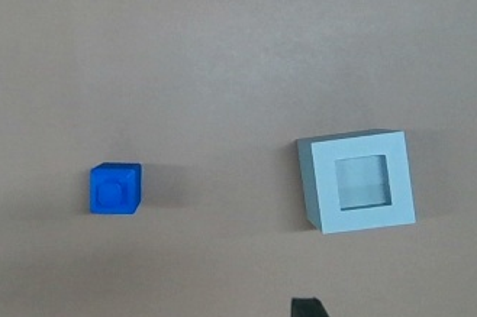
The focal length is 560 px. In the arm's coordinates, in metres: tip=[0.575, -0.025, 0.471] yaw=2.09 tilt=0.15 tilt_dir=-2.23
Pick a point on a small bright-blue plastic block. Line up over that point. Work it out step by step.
Small bright-blue plastic block: at (112, 183)
Where the gripper would land: (186, 157)
Error right in the image ≈ -0.073 m
Error up in the image ≈ -0.018 m
Image right, in the arm's axes = (cos(yaw), sin(yaw)) = (cos(2.09), sin(2.09)) = (-0.496, 0.868)
Image up, in the arm's axes = (-sin(yaw), cos(yaw)) = (-0.868, -0.496)
Move = error right × image right + error up × image up = -0.073 × (-0.496, 0.868) + (-0.018) × (-0.868, -0.496) = (0.052, -0.054) m
Goal = tip + move = (0.575, -0.025) + (0.052, -0.054) = (0.627, -0.079) m
Length of the move = √(0.052² + (-0.054)²) = 0.075 m
Already lined up (within 0.02 m)? 0.075 ≥ 0.02, so no
